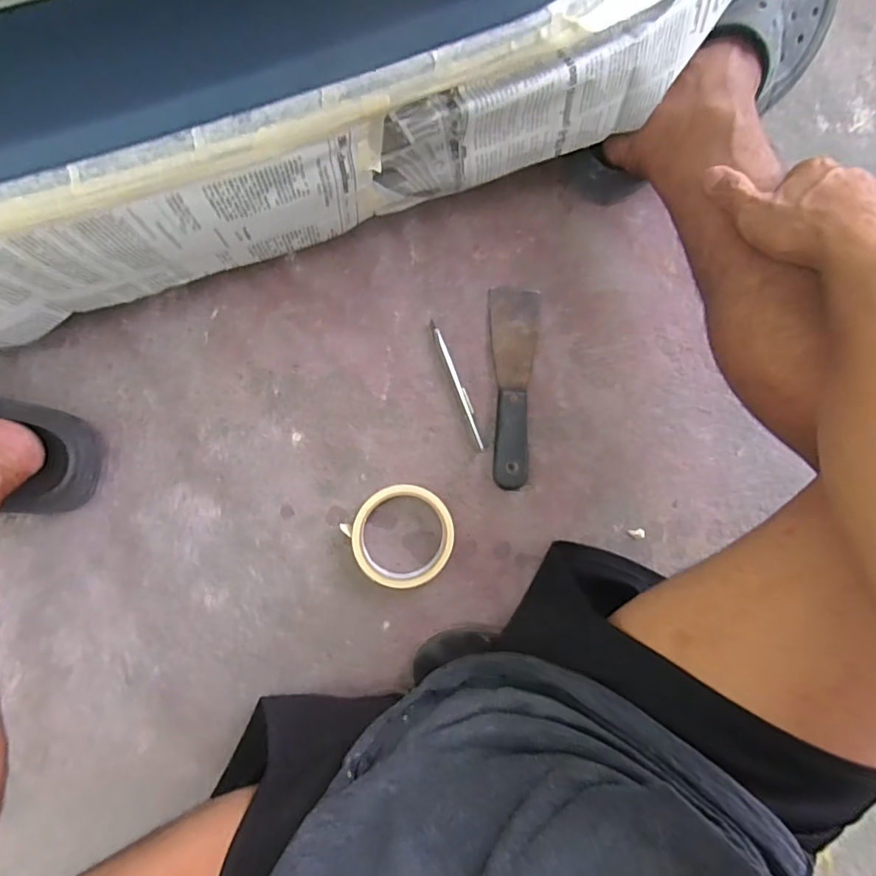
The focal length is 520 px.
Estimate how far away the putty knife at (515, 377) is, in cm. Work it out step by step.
Opposite edges: (514, 287), (514, 491)
Real size parallel to the image plane ≈ 19.9 cm
Size in the image = 491 − 287 = 204 px
Distance from the camera = focal length × real size ÷ size in the image = 520 × 19.9 ÷ 204 = 50.7 cm
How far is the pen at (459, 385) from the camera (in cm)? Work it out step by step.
Opposite edges: (431, 320), (484, 450)
Real size parallel to the image plane ≈ 13.7 cm
Size in the image = √((484 − 431)² + (450 − 320)²) = 140 px
Distance from the camera = focal length × real size ÷ size in the image = 520 × 13.7 ÷ 140 = 50.9 cm
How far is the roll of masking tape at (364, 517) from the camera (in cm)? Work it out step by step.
Opposite edges: (359, 568), (445, 504)
Real size parallel to the image plane ≈ 10.0 cm
Size in the image = √((445 − 359)² + (568 − 504)²) = 107 px
Distance from the camera = focal length × real size ÷ size in the image = 520 × 10.0 ÷ 107 = 48.6 cm
